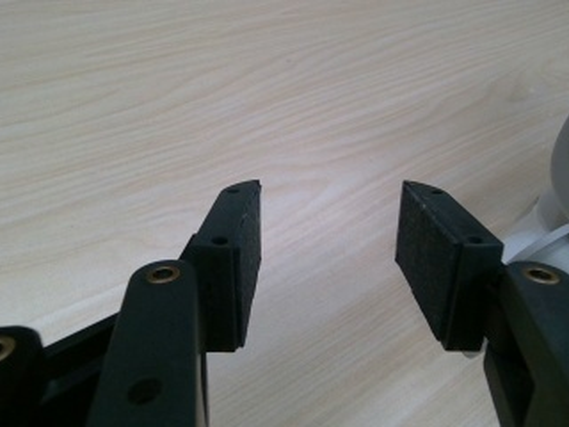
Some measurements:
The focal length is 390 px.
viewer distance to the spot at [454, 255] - 8 centimetres
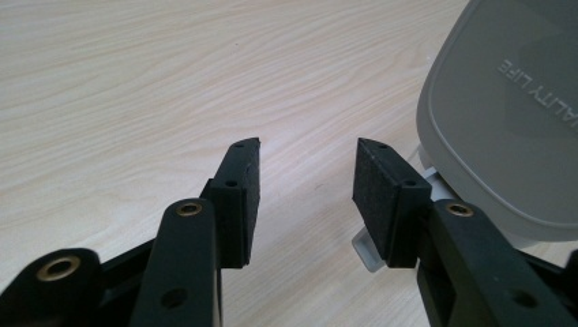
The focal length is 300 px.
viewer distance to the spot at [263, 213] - 21 centimetres
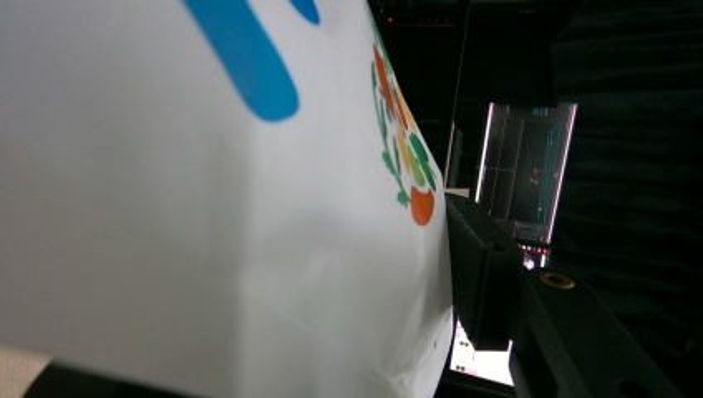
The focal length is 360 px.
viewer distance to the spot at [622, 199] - 155 centimetres
